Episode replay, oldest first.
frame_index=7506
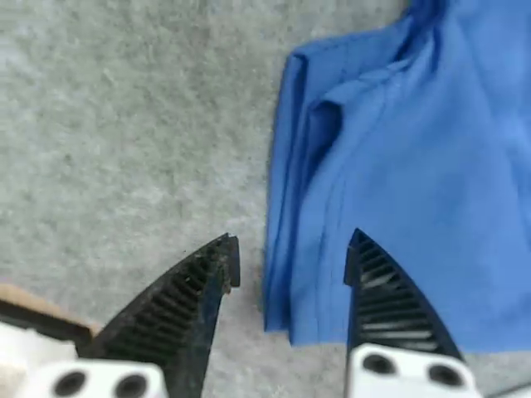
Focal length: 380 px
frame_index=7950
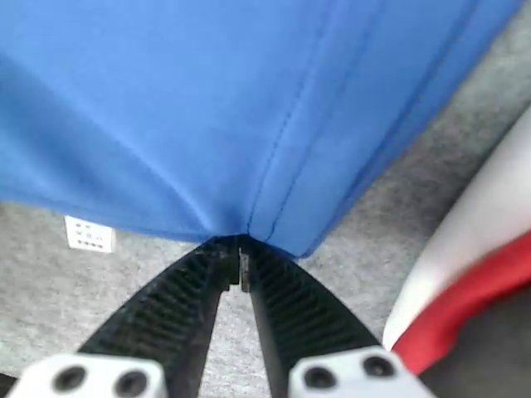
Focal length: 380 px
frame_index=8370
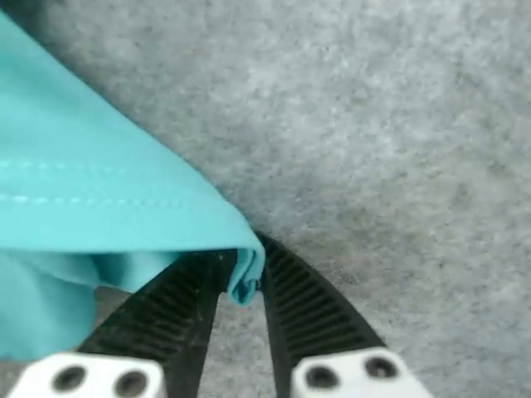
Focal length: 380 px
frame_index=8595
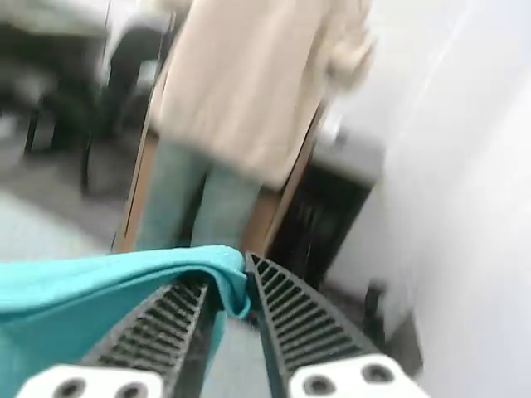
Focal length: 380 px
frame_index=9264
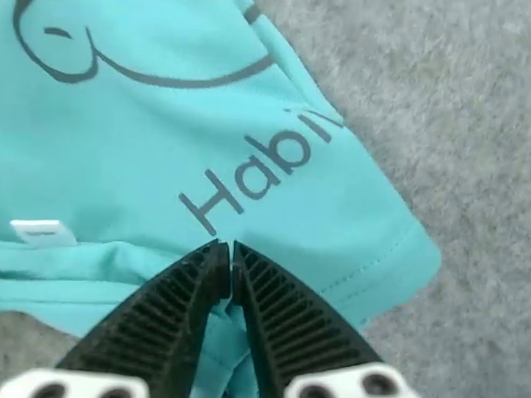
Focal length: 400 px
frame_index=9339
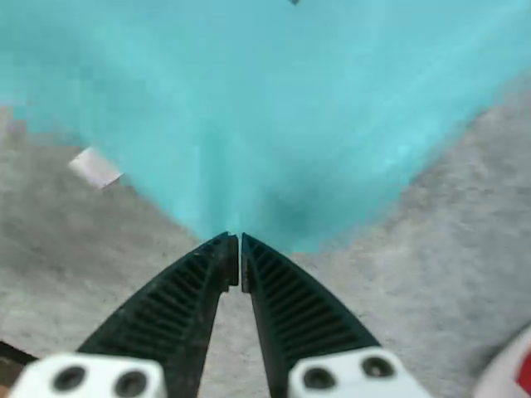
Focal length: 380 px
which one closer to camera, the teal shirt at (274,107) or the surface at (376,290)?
the teal shirt at (274,107)
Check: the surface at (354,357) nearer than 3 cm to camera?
no
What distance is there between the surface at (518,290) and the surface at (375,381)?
14.6 cm
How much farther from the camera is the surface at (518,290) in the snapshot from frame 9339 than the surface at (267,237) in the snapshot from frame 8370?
6.0 cm
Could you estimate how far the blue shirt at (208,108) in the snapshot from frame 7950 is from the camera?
10.1 cm
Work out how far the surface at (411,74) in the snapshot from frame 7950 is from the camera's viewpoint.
8.8 cm
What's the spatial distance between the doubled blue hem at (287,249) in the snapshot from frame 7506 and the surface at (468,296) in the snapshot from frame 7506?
8.1 cm
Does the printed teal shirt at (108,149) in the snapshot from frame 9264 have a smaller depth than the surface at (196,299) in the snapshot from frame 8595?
no
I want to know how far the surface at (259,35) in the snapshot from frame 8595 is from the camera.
84.7 cm
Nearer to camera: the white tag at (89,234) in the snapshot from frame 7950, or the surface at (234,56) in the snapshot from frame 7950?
the surface at (234,56) in the snapshot from frame 7950
